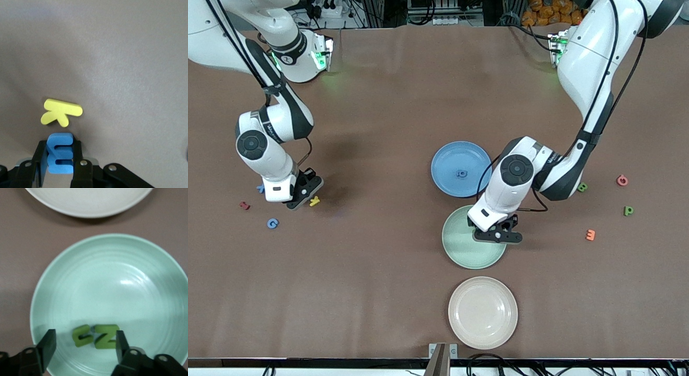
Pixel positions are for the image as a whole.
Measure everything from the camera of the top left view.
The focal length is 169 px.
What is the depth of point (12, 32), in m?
0.142
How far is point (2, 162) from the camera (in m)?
0.159
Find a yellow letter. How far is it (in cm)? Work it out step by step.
Pixel: (60, 111)
Endpoints: (59, 124), (64, 101)
Span in pixels = sqrt((64 - 59)^2 + (124 - 101)^2) = 24 px
Actual span ≈ 2.1 cm
Distance from the camera = focal length * actual span / span in pixels = 169 * 2.1 / 24 = 14.8 cm
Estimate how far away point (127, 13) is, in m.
0.141
